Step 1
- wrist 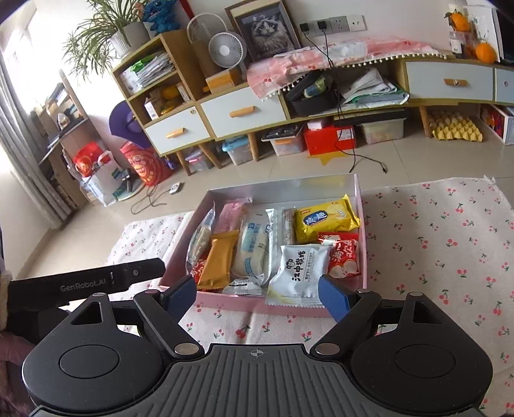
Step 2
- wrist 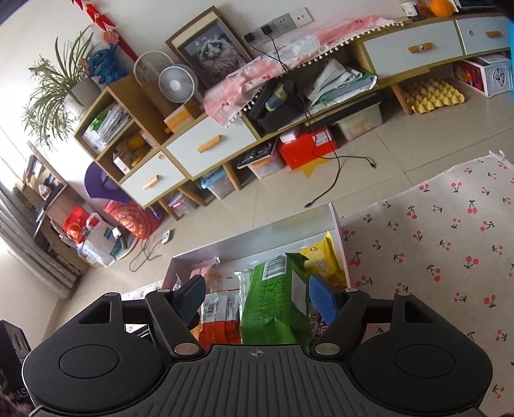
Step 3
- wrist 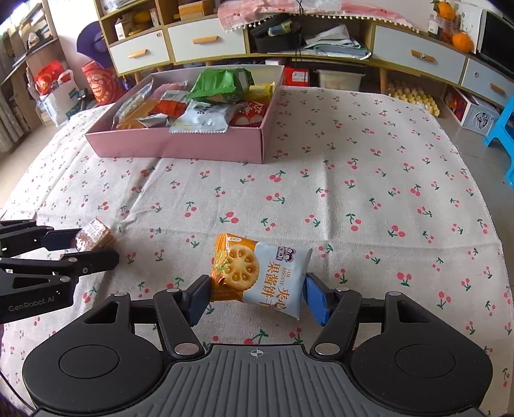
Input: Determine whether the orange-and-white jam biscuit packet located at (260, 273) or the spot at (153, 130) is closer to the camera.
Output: The orange-and-white jam biscuit packet located at (260, 273).
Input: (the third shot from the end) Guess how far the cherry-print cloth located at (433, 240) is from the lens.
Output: 9.5 in.
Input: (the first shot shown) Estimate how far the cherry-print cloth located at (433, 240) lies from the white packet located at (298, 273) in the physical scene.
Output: 7.2 in.
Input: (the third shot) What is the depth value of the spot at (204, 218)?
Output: 8.3 in.
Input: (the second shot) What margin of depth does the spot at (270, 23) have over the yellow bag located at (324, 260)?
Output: 21.1 in.
